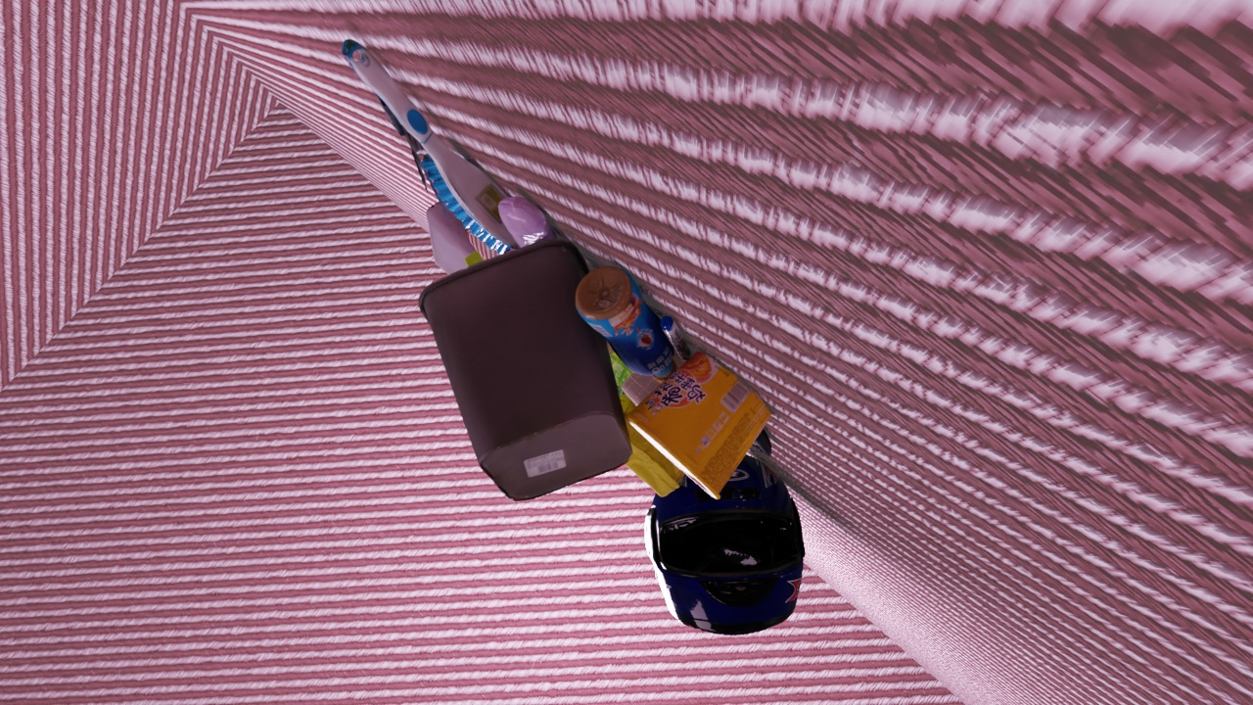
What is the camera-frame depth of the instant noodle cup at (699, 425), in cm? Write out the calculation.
Opposite edges: (627, 413), (720, 497)
Actual size across the view ≈ 13.6 cm
Size in pixels = sqrt((720 - 627)^2 + (497 - 413)^2) = 125 px
Focal length ≈ 900 px
Depth = focal length * actual size / size in pixels = 900 * 13.6 / 125 = 97.9 cm
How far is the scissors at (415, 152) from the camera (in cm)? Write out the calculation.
Opposite edges: (384, 100), (438, 203)
Actual size across the view ≈ 14.5 cm
Size in pixels = sqrt((438 - 384)^2 + (203 - 100)^2) = 116 px
Depth = focal length * actual size / size in pixels = 900 * 14.5 / 116 = 112.5 cm
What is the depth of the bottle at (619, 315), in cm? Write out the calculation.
Opposite edges: (586, 274), (672, 370)
Actual size across the view ≈ 14.2 cm
Size in pixels = sqrt((672 - 586)^2 + (370 - 274)^2) = 129 px
Depth = focal length * actual size / size in pixels = 900 * 14.2 / 129 = 99.1 cm
